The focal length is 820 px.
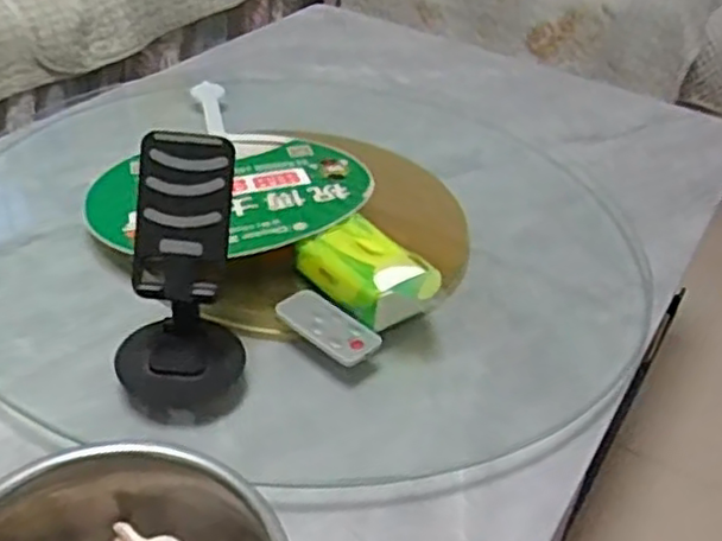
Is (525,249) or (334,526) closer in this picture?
(334,526)

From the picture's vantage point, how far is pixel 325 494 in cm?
55.7

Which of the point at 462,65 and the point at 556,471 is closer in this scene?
the point at 556,471

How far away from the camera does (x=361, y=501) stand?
1.829 ft

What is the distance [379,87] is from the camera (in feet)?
3.638

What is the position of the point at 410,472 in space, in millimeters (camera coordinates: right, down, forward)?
(35, 143, 581)

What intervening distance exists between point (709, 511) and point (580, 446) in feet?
2.086

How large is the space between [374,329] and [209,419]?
0.148 metres

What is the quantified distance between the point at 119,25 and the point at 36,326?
101.7 centimetres

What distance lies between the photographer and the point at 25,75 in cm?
137.6

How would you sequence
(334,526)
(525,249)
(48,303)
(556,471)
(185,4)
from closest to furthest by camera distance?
(334,526) < (556,471) < (48,303) < (525,249) < (185,4)

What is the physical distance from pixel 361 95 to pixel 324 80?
0.063 m

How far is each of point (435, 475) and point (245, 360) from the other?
17.1cm

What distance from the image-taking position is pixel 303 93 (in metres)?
1.054

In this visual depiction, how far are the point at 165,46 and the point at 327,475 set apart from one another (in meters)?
1.333

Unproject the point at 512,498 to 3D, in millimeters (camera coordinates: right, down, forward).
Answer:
(105, 159, 574)

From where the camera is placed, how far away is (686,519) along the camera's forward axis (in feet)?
3.633

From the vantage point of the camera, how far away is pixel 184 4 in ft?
5.606

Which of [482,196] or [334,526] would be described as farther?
[482,196]

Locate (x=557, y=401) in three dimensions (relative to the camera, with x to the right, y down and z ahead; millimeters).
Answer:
(153, 102, 645)

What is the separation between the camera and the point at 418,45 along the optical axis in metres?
1.314

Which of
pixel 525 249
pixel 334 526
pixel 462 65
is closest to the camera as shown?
pixel 334 526

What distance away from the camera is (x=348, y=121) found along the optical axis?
3.274 feet
